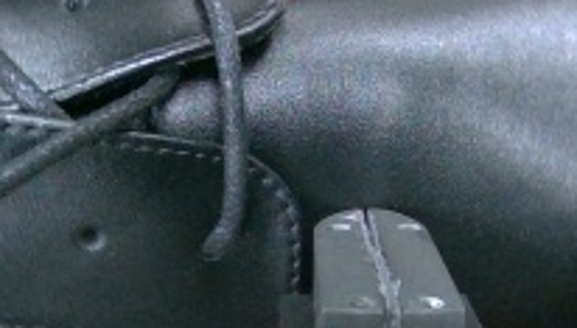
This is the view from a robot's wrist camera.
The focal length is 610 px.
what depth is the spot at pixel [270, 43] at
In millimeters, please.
106 mm
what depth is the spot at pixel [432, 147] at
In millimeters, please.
105 mm
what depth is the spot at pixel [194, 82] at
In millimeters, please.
99 mm
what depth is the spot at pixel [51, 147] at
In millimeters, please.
94 mm
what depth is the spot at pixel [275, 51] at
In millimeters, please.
106 mm
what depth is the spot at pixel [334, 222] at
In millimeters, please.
105 mm
